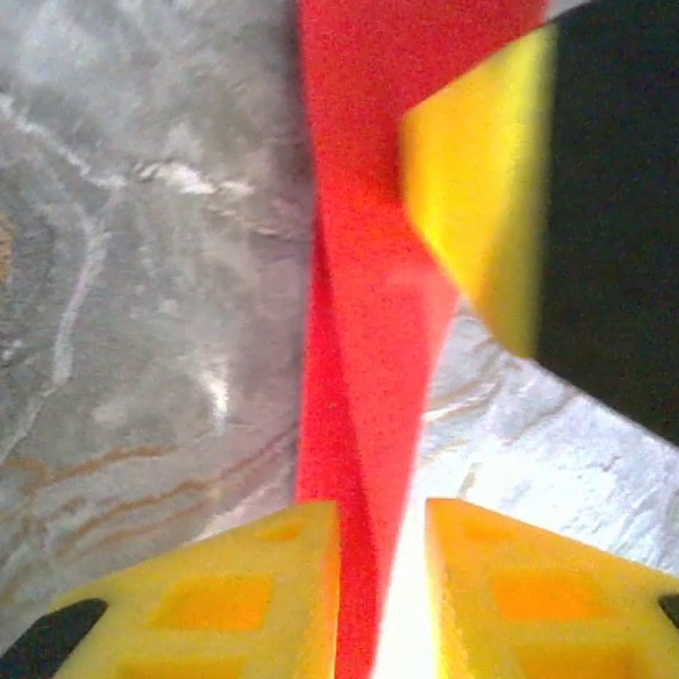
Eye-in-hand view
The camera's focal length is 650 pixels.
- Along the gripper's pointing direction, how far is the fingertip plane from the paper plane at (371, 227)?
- 34 millimetres.
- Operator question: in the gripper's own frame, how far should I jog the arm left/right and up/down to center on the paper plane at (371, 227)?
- Left 2 millimetres, then up 35 millimetres.
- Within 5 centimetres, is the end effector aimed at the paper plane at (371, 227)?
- Yes.
